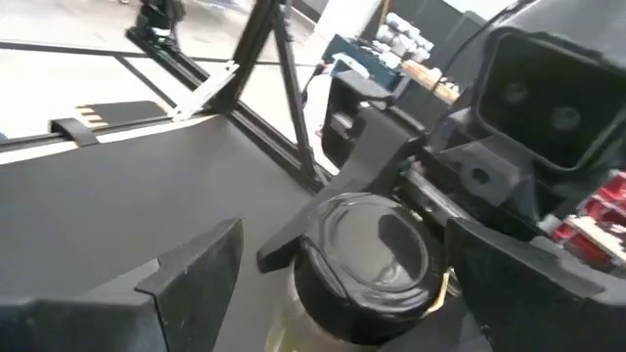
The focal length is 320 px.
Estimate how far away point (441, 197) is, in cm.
14.2
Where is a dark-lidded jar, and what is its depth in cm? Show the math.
Pixel: (368, 268)
Opposite edges: (292, 264), (428, 306)
Apparent size = √((428 − 292)² + (306 − 264)²) = 142 px
Actual size ≈ 4.1 cm
Depth = focal length × actual size ÷ apparent size = 320 × 4.1 ÷ 142 = 9.2 cm
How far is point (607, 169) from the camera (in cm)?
10.9
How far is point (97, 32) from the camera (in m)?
2.257
